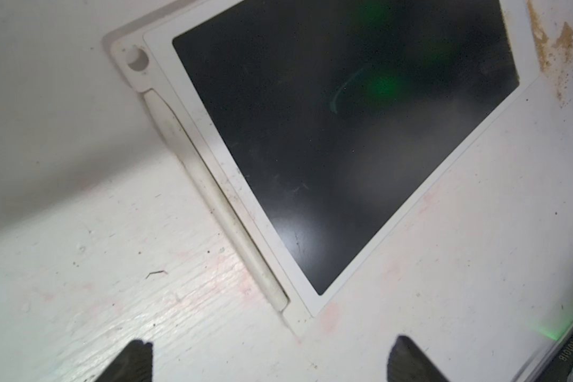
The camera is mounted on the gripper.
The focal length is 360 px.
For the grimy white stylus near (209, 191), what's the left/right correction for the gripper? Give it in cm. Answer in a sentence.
Taken left-right from the claw, the grimy white stylus near (209, 191) is located 2.9 centimeters to the left.
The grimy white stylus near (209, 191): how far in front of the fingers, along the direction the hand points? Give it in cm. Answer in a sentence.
The approach-axis offset between the TCP and the grimy white stylus near (209, 191) is 7.5 centimeters.
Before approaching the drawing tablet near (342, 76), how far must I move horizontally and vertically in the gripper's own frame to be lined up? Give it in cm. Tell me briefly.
Shift 3.7 centimeters to the right and 3.6 centimeters up.
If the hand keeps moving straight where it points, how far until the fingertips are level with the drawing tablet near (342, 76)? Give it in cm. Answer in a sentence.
To be level with the drawing tablet near (342, 76), the gripper must still advance 12.3 centimeters.
